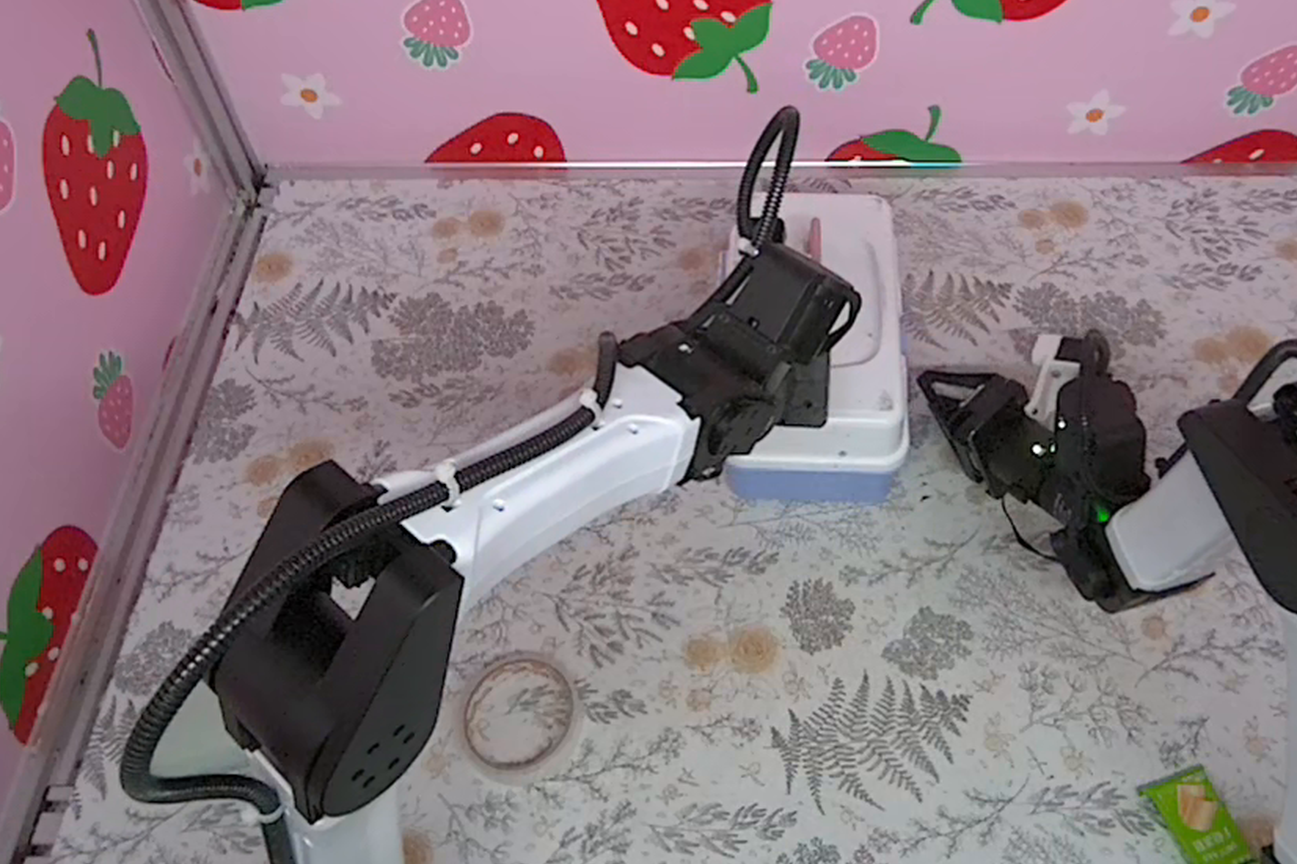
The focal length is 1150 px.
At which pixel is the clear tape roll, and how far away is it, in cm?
(515, 709), 88.2 cm
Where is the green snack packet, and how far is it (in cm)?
(1209, 845), 80.1 cm
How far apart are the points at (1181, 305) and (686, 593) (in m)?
0.567
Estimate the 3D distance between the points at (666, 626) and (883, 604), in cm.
17.7
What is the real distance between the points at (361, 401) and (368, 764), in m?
0.601
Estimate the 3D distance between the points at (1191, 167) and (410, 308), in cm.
86.3
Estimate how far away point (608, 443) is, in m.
0.589
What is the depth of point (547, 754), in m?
0.853
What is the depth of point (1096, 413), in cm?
83.4
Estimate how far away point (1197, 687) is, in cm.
89.1
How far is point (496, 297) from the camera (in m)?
1.139
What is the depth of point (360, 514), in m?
0.515
